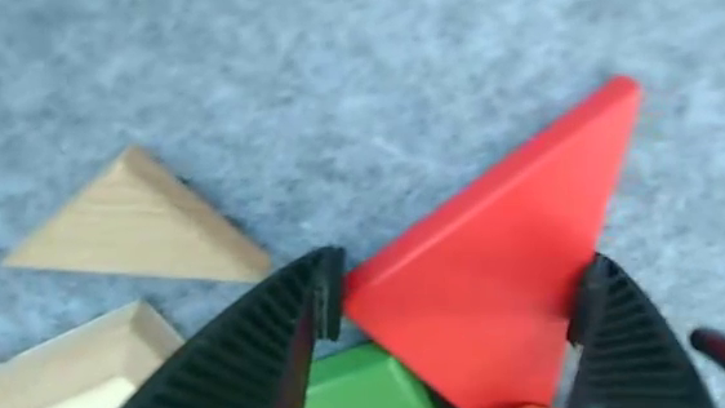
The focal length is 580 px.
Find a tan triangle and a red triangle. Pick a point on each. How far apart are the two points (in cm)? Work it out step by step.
Tan triangle: at (137, 224), depth ≈ 10.0 cm
Red triangle: at (467, 296), depth ≈ 10.9 cm
Gap across the image ≈ 6.0 cm
Depth gap = 10.9 − 10.0 = 0.9 cm
Distance = √(gap across the image² + depth gap²) = √(6.0² + 0.9²) = 6.1 cm
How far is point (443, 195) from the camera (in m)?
0.11
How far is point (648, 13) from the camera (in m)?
0.10
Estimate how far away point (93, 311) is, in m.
0.12
